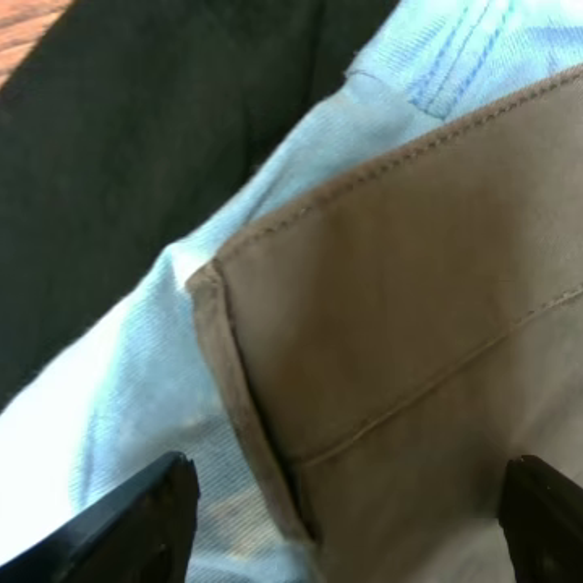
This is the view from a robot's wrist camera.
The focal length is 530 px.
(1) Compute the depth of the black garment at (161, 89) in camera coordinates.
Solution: 4.2 inches or so.
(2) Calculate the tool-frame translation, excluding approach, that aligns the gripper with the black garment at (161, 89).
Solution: The gripper should go 1.5 inches to the left and 2.5 inches up.
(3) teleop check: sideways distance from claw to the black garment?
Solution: For the black garment: 1.5 inches to the left.
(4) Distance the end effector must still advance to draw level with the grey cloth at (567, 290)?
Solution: 0.6 inches in the pointing direction.
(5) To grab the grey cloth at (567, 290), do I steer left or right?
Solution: right
